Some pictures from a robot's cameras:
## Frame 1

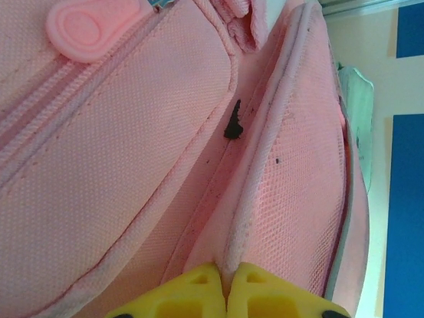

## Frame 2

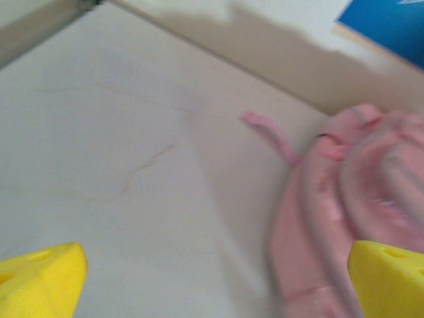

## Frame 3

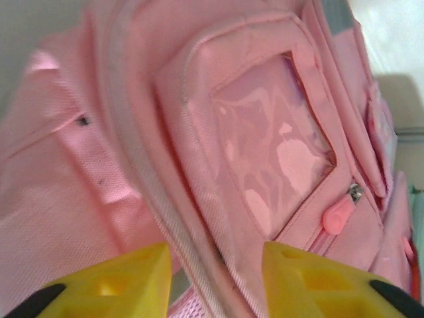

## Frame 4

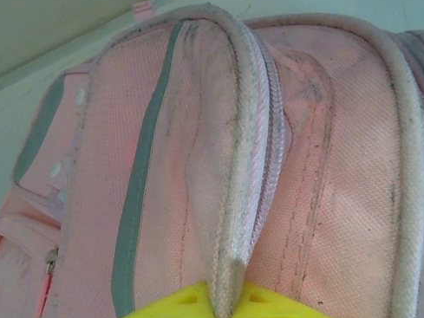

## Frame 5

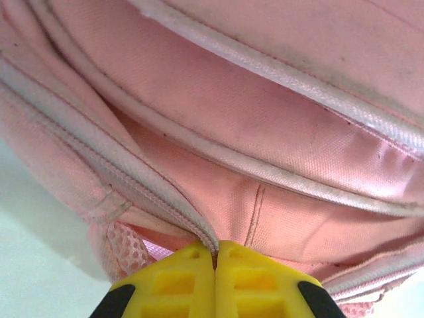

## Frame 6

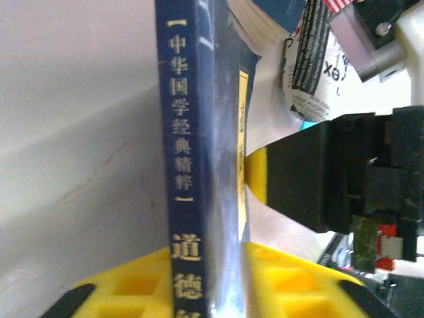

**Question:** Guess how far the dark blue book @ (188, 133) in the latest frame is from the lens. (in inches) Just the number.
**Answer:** 1.9

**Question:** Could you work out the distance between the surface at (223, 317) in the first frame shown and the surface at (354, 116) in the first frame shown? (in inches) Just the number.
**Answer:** 17.7

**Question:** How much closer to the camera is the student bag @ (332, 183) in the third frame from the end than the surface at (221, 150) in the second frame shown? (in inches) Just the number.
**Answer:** 9.9

